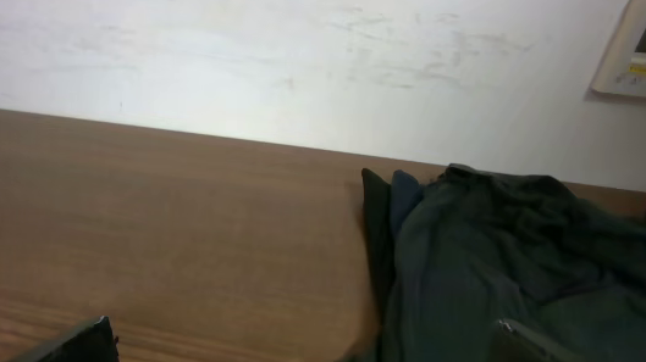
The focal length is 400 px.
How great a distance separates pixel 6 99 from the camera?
61.4 centimetres

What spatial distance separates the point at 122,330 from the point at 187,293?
0.058 m

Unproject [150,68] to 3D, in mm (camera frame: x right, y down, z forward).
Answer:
(-259, -169, 585)

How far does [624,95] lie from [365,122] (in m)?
0.355

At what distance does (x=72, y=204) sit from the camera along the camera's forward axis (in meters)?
0.421

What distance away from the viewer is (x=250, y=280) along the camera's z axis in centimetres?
35.2

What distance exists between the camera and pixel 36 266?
33.2 centimetres

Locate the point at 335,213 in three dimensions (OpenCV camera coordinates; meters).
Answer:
(0.014, 0.039, 0.468)

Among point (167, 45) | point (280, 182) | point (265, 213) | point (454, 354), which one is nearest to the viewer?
point (454, 354)

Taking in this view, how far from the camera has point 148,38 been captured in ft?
1.853

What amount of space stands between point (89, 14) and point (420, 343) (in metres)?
0.601

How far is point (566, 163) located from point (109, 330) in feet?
2.235

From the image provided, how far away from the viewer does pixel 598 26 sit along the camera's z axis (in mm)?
533

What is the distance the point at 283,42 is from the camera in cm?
56.1

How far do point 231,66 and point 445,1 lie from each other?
0.304m

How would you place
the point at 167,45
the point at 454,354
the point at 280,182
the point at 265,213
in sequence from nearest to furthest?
the point at 454,354
the point at 265,213
the point at 280,182
the point at 167,45

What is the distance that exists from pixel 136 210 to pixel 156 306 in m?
0.152

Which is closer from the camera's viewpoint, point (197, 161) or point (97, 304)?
point (97, 304)

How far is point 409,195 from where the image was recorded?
465 mm

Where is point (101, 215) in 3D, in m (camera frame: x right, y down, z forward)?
(-0.237, 0.037, 0.409)

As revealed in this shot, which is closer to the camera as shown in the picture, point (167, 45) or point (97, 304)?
point (97, 304)

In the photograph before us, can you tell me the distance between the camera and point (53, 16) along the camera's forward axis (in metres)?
0.555

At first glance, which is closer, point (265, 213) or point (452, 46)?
point (265, 213)
